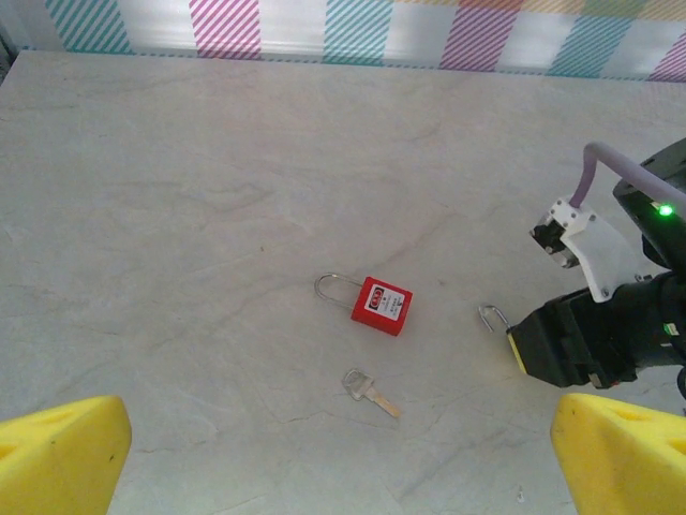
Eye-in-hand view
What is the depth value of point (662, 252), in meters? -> About 0.225 meters.
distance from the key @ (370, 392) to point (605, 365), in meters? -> About 0.171 meters.
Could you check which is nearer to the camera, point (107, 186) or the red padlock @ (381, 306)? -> The red padlock @ (381, 306).
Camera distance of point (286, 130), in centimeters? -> About 50.9 centimeters.
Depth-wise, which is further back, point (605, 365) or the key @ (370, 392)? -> The key @ (370, 392).
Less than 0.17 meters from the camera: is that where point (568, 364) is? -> No.
